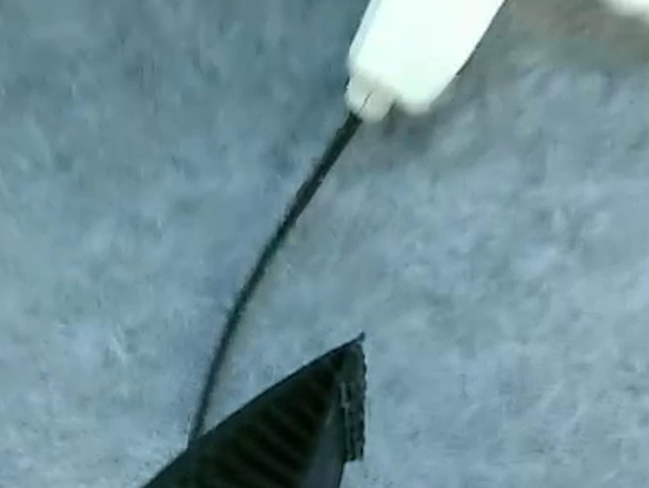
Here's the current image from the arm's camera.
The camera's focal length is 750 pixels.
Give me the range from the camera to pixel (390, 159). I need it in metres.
0.176

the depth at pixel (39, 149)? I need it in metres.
0.196

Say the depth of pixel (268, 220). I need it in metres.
0.189

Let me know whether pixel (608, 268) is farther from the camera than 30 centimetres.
No

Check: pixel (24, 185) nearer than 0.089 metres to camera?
No

